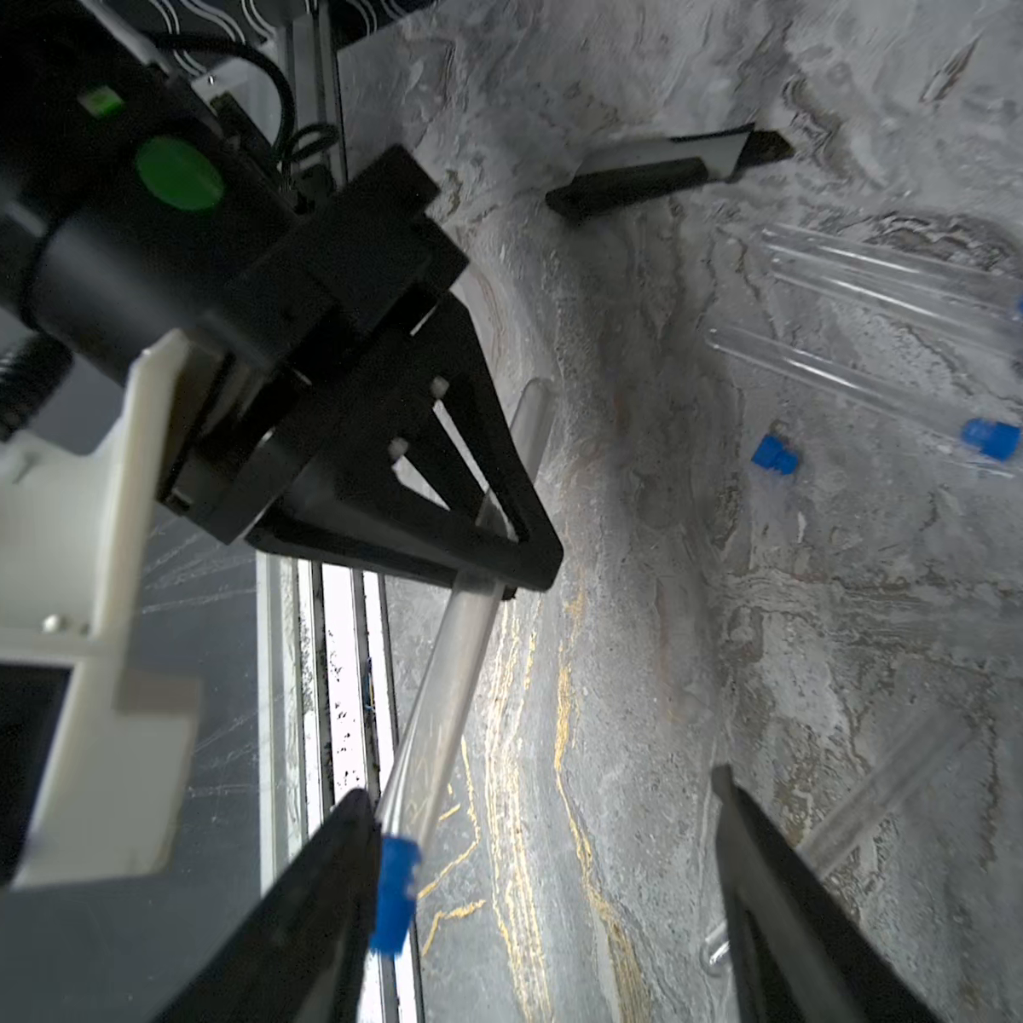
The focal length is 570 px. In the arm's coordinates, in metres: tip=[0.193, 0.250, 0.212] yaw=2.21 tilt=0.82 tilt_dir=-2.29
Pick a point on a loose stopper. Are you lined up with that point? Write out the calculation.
Loose stopper: pixel (772, 452)
Going straight down, the gripper lands at: (648, 751)
Error right in the picture ≈ 0.071 m
Error up in the picture ≈ 0.136 m
Picture right, in the arm's axes = (cos(yaw), sin(yaw)) = (cos(2.21), sin(2.21)) = (-0.597, 0.803)
Picture up, in the arm's axes = (-sin(yaw), cos(yaw)) = (-0.803, -0.597)
Move = error right * picture right + error up * picture up = 0.071 * (-0.597, 0.803) + 0.136 * (-0.803, -0.597) = (-0.152, -0.024) m
Target = tip + move = (0.193, 0.250) + (-0.152, -0.024) = (0.041, 0.226) m
Length of the move = sqrt((-0.152)^2 + (-0.024)^2) = 0.154 m
Lined up (within 0.02 m)? 0.154 >= 0.02, so no
